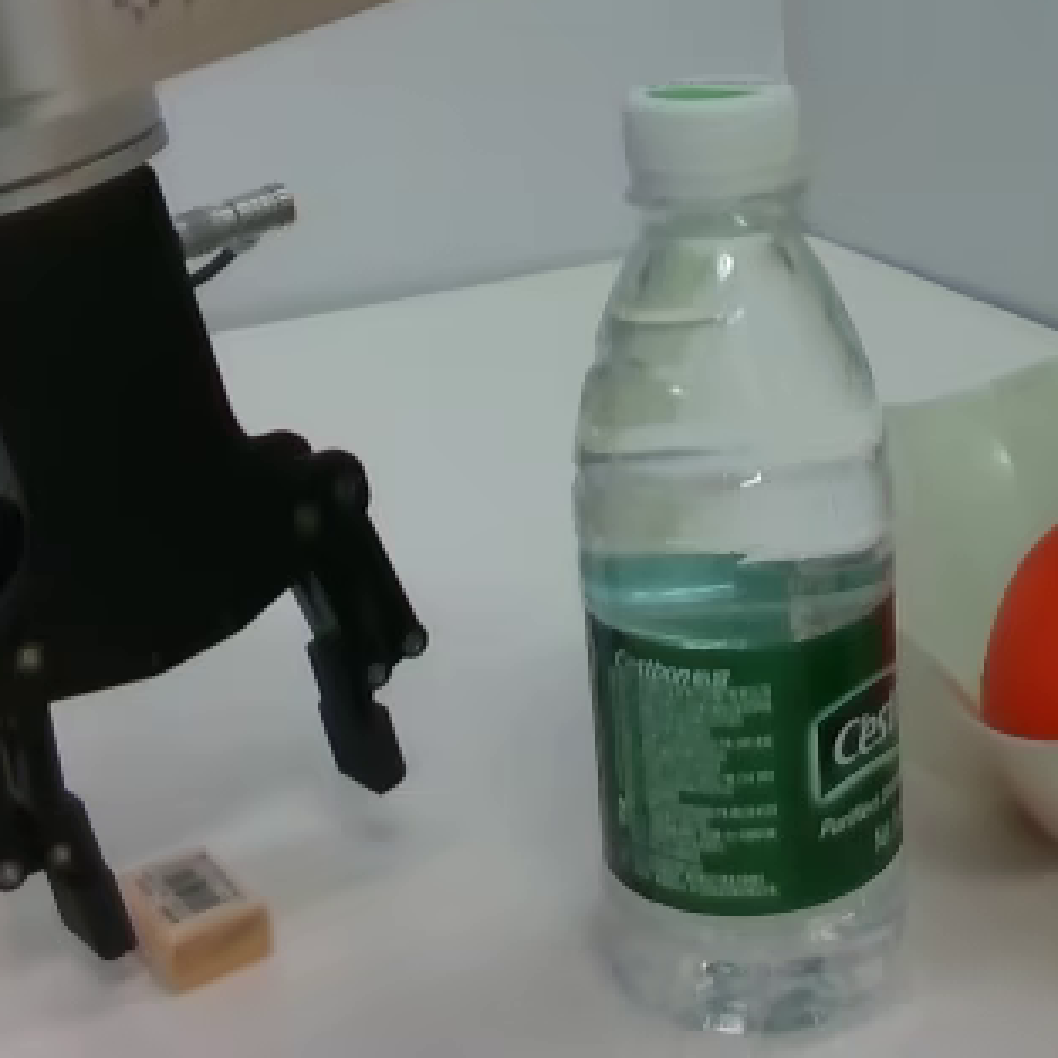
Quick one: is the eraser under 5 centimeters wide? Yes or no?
yes

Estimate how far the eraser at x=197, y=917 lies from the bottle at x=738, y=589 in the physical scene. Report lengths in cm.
about 14.2 centimeters

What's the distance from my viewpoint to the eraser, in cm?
about 41.5 centimeters

